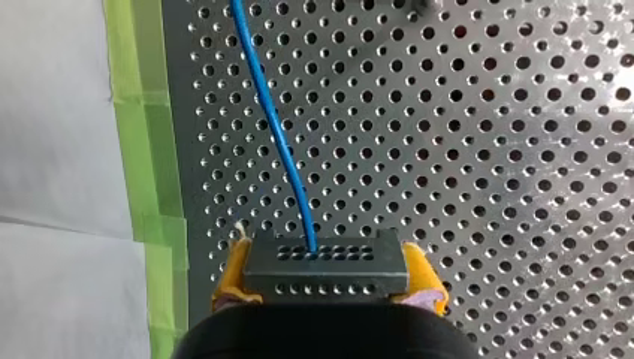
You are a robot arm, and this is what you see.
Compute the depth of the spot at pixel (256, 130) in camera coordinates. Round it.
roughly 34 cm
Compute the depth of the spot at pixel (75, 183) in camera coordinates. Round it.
roughly 40 cm
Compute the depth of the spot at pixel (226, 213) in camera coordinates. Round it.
roughly 37 cm
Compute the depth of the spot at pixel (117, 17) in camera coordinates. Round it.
roughly 35 cm
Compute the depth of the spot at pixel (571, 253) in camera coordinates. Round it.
roughly 31 cm
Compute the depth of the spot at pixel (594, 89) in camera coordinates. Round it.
roughly 29 cm
